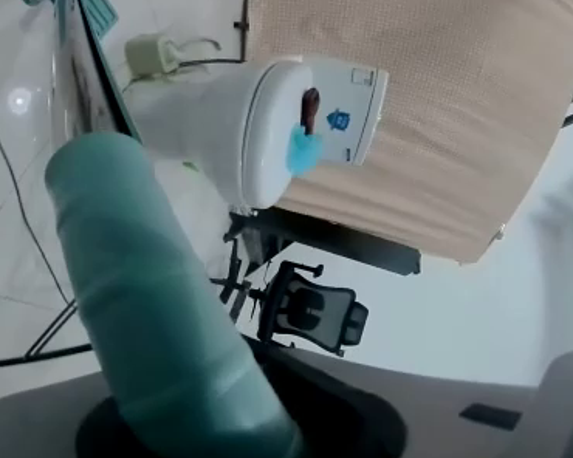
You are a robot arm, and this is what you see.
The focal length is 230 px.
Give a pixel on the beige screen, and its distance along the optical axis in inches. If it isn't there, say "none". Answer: <411, 65>, 40.5 inches
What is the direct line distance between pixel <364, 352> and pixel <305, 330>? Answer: 41.8 inches
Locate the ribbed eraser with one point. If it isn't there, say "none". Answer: none
